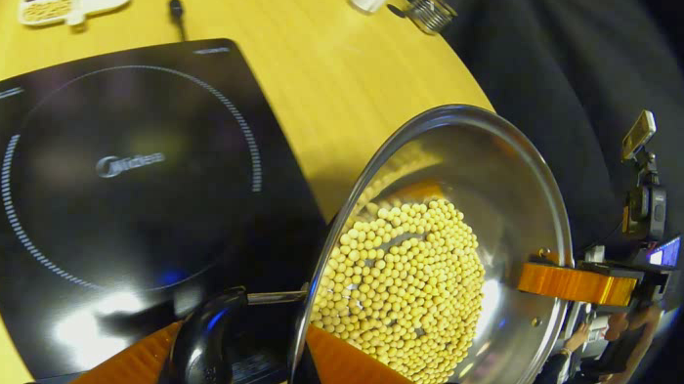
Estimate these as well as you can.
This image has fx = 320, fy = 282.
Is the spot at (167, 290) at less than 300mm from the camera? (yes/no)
Yes.

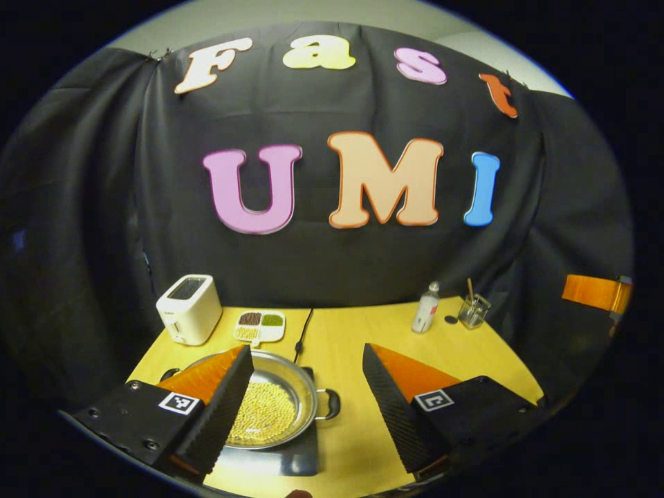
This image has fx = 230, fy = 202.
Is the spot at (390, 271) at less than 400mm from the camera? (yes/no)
No.

